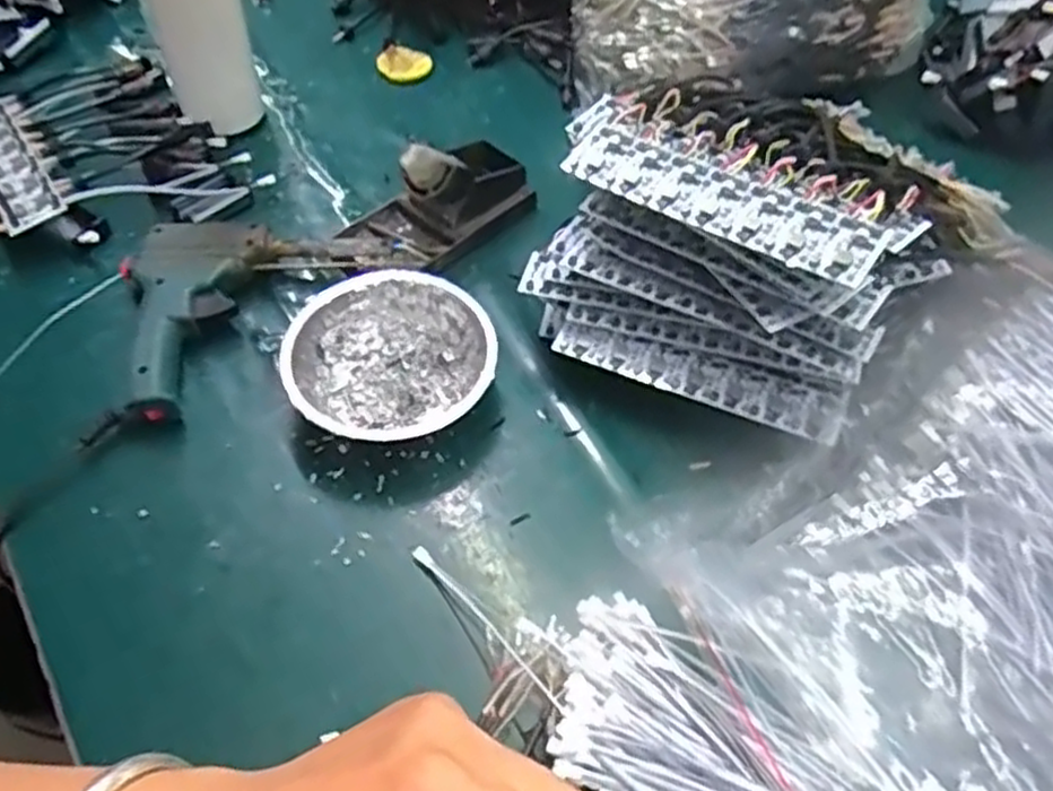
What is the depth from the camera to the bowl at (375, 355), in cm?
52.2
